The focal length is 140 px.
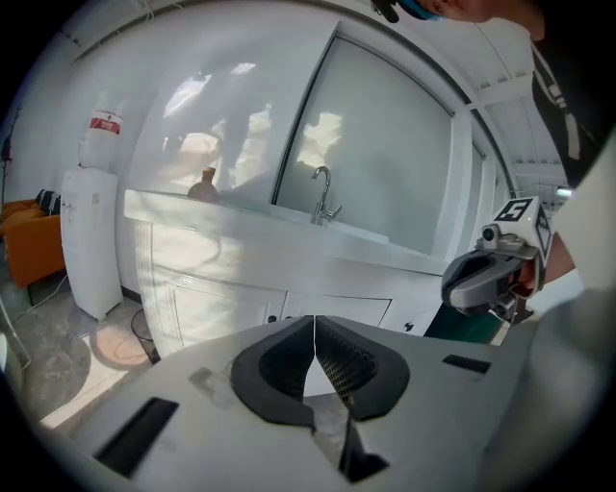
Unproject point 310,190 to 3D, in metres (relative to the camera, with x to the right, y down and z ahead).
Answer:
(-0.001, -0.332, 0.856)

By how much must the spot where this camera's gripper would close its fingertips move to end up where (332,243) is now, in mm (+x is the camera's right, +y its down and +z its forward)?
(31, -56, 146)

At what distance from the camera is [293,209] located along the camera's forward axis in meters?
0.858

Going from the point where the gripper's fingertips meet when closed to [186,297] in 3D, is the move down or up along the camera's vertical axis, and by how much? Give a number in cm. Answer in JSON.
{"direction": "down", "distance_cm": 5.7}

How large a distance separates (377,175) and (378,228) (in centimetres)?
38.7

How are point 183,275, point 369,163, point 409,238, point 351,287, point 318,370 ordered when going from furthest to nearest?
point 409,238
point 369,163
point 318,370
point 351,287
point 183,275

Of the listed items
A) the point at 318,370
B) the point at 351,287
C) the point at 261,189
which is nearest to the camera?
the point at 351,287

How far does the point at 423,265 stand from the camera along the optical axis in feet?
1.132

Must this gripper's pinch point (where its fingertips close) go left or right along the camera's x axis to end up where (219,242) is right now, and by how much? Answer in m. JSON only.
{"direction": "left", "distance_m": 0.169}

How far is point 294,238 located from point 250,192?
0.553m

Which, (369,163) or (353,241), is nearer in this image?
(353,241)

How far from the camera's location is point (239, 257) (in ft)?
0.814

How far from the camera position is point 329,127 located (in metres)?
0.790

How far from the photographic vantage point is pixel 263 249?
0.835ft

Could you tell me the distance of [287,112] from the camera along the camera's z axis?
59.3 centimetres

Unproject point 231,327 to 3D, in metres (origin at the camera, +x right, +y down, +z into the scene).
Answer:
(-0.179, 0.187, 0.279)

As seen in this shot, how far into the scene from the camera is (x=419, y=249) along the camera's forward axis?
118.0 centimetres

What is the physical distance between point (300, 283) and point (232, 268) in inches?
5.37

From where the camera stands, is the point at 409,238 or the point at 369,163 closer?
the point at 369,163

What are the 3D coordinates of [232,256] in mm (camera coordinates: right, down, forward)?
(-142, 20, 244)

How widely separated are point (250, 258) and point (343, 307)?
0.240 meters

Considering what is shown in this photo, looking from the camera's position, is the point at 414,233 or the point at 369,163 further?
the point at 414,233

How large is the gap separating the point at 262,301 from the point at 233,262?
9.9 centimetres

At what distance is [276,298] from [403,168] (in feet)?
4.202

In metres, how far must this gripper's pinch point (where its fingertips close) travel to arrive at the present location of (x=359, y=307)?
0.281

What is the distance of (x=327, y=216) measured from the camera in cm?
68.9

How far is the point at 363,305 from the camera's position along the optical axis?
13.55 inches
